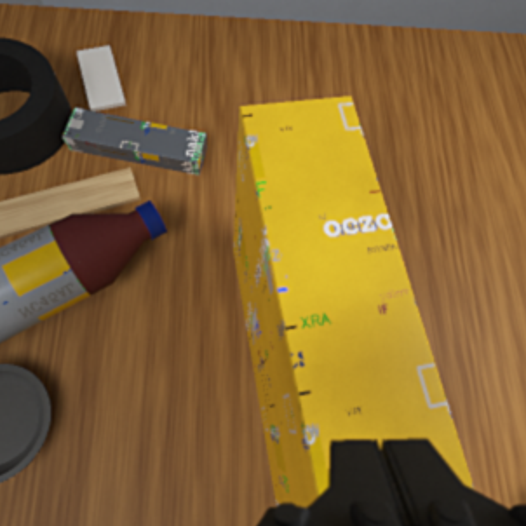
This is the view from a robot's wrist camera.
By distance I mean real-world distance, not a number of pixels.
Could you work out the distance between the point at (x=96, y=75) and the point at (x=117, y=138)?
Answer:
Roughly 9.5 centimeters
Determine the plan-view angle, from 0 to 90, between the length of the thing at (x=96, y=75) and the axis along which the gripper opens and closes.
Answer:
Roughly 72 deg
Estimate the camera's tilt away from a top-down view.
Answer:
Roughly 21 deg
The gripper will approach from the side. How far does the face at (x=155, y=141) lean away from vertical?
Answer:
Roughly 90 deg
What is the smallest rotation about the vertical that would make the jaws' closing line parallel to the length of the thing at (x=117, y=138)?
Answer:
Roughly 11 deg
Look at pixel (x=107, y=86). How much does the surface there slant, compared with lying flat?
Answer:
Roughly 0 deg
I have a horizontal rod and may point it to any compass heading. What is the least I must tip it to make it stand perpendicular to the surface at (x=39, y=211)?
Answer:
Roughly 90 deg
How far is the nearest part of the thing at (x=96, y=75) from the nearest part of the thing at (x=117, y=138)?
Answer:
Roughly 1.4 centimeters
